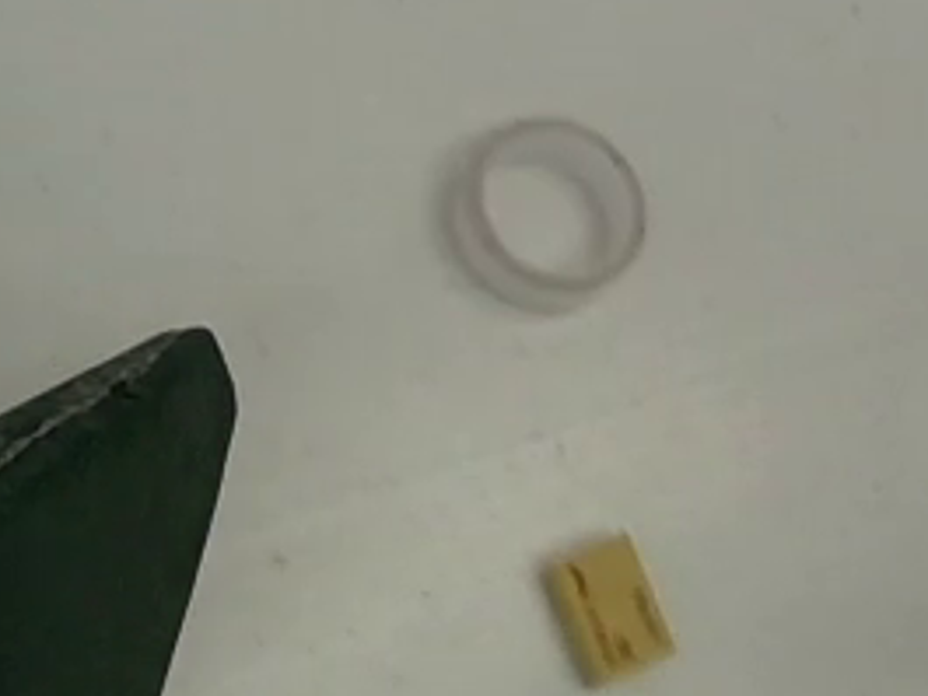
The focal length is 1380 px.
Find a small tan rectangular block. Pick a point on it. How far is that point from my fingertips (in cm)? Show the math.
Where the fingertips would meet: at (596, 367), depth: about 14.9 cm
Small tan rectangular block: at (597, 585), depth: about 34.1 cm
Ahead = object depth - fingertip depth = 34.1 - 14.9 = 19.2 cm
Right of the fingertips: about -0.7 cm
Down from the fingertips: about 7.6 cm
Distance = sqrt(ahead^2 + right^2 + down^2) = sqrt(19.2^2 + (-0.7)^2 + 7.6^2) = 20.7 cm
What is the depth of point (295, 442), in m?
0.34
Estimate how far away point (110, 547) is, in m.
0.12
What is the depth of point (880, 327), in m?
0.41
